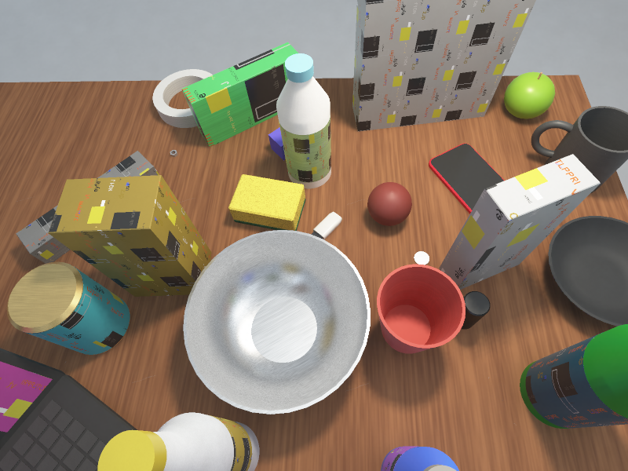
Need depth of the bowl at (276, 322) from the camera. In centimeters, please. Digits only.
46.9
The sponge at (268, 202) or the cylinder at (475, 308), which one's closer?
cylinder
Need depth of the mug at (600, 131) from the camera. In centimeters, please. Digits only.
52.0
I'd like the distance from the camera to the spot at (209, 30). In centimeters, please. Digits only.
185.2
